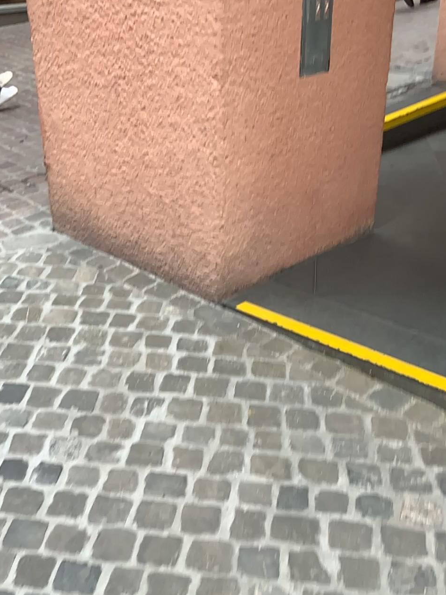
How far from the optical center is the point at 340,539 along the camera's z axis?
176 cm

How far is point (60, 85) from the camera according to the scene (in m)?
2.86

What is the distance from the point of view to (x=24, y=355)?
7.89 feet

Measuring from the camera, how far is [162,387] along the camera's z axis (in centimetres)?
226

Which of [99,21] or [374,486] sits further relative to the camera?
[99,21]

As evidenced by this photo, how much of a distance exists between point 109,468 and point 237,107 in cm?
120

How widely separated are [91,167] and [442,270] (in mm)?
1377

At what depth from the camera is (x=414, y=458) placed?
1993 millimetres

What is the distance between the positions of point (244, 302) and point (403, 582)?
1212 millimetres

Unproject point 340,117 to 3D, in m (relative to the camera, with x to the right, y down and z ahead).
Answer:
(0.43, -0.66, 2.81)

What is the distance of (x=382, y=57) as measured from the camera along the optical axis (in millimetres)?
2843

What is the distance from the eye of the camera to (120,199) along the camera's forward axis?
280 cm

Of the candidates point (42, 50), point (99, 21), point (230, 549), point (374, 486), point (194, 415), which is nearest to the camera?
point (230, 549)

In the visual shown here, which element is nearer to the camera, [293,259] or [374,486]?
[374,486]

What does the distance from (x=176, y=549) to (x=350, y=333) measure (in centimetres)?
98

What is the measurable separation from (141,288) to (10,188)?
1309 mm

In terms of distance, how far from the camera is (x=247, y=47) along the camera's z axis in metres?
2.36

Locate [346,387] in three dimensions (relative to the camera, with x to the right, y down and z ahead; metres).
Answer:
(0.37, 0.26, 2.24)

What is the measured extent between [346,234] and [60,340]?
50.2 inches

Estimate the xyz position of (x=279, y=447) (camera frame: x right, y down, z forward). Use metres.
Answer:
(0.15, 0.40, 2.03)

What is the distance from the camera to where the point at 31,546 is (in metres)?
1.75

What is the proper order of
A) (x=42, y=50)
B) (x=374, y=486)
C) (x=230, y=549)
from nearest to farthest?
(x=230, y=549) → (x=374, y=486) → (x=42, y=50)
